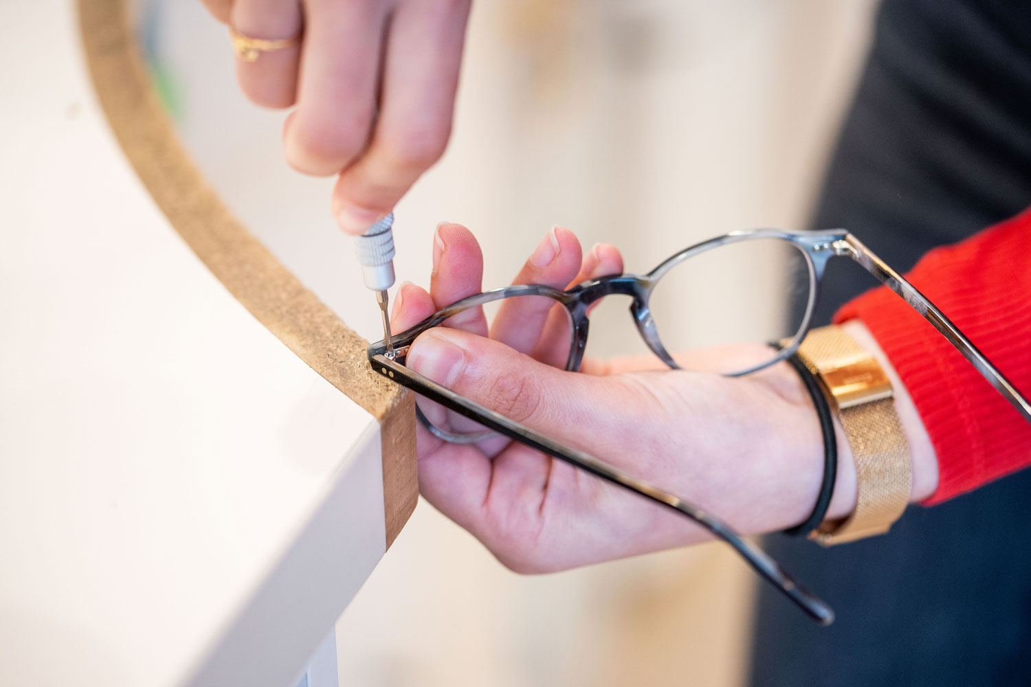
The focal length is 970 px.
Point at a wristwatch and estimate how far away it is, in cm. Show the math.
Pixel: (862, 433)
Endpoints: (839, 327), (880, 532)
Apparent size = √((880 - 839)² + (532 - 327)²) = 209 px
Physical size ≈ 7.0 cm
Depth = focal length · physical size / apparent size = 970 · 7.0 / 209 = 32.5 cm
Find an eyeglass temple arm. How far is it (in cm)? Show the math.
Pixel: (605, 475)
Endpoints: (370, 351), (832, 611)
Apparent size = √((832 - 370)² + (611 - 351)²) = 530 px
Physical size ≈ 12.3 cm
Depth = focal length · physical size / apparent size = 970 · 12.3 / 530 = 22.5 cm
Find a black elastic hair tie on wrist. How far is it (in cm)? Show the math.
Pixel: (828, 446)
Endpoints: (797, 353), (818, 526)
Apparent size = √((818 - 797)² + (526 - 353)²) = 174 px
Physical size ≈ 5.8 cm
Depth = focal length · physical size / apparent size = 970 · 5.8 / 174 = 32.3 cm
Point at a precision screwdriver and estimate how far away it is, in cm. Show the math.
Pixel: (379, 267)
Endpoints: (377, 222), (387, 356)
Apparent size = √((387 - 377)² + (356 - 222)²) = 134 px
Physical size ≈ 3.4 cm
Depth = focal length · physical size / apparent size = 970 · 3.4 / 134 = 24.6 cm
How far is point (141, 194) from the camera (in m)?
0.29
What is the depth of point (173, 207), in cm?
28.7
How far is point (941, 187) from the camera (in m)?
0.41
